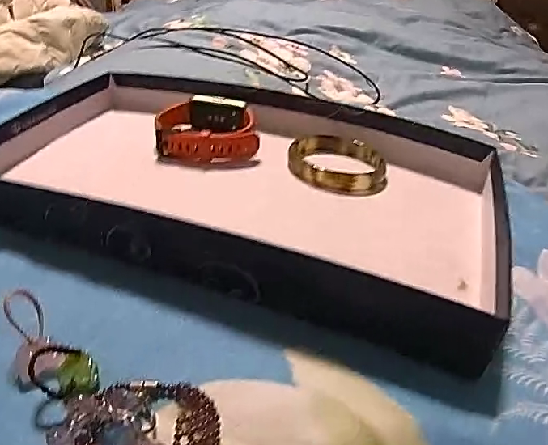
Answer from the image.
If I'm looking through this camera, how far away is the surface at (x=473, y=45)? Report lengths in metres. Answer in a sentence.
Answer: Seen from the camera, the surface at (x=473, y=45) lies at a depth of 1.254 metres.
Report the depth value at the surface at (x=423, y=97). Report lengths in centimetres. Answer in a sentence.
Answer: The depth of the surface at (x=423, y=97) is 92.0 centimetres.
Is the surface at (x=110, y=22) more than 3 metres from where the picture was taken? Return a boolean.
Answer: False
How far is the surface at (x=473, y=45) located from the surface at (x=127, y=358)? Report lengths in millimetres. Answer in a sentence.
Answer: Measured in 3D, the distance from the surface at (x=473, y=45) to the surface at (x=127, y=358) is 1369 millimetres.
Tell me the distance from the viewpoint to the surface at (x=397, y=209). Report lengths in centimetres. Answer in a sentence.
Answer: The depth of the surface at (x=397, y=209) is 28.4 centimetres.
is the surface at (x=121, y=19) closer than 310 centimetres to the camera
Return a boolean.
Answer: True
